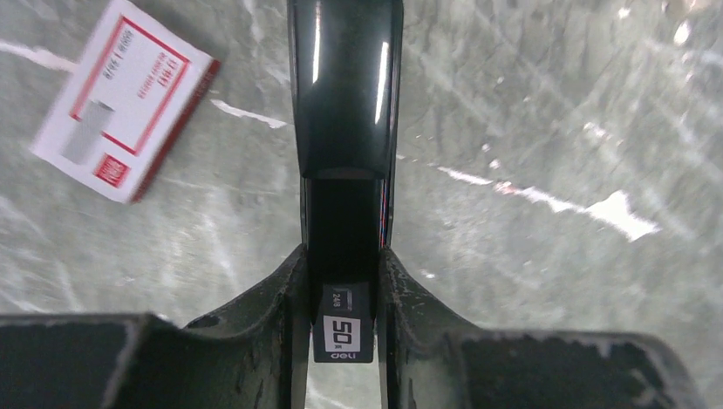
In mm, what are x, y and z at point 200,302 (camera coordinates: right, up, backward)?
(-74, -45, -172)

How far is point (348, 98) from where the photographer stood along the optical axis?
0.096m

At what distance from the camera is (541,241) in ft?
0.585

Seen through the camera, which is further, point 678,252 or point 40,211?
point 678,252

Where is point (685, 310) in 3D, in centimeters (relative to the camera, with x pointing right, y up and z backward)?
(17.0, -5.5, -19.4)

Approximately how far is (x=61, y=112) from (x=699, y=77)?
26.4cm

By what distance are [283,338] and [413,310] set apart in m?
0.029

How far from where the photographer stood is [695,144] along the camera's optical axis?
6.81 inches

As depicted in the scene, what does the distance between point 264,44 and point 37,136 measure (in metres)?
0.099

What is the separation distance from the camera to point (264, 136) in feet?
0.517

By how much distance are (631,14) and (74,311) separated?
0.276 metres

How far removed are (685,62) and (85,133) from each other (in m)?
0.251

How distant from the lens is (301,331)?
3.94 inches

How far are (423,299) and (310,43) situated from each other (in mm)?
68

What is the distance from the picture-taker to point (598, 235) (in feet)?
0.591

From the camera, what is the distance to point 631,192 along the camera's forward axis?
0.578 feet

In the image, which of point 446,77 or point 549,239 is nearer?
point 446,77

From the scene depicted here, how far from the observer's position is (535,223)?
0.176m

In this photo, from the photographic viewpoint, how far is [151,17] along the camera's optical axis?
13.4 cm

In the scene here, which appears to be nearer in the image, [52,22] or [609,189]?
[52,22]

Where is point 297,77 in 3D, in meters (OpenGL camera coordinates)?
(-0.016, 0.032, -0.095)
